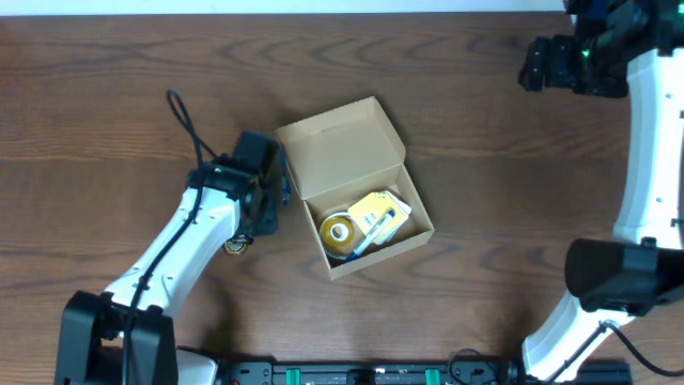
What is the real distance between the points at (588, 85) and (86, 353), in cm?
62.2
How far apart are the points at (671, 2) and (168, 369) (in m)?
0.560
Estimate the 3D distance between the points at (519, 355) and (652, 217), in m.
0.342
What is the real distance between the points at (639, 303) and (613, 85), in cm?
27.8
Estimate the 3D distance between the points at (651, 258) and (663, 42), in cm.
19.1
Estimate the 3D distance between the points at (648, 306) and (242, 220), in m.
0.456
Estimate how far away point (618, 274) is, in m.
0.434
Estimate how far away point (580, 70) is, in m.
0.589
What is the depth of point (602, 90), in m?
0.615
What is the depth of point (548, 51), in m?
0.620
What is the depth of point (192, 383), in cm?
61.4
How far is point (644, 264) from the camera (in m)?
0.426
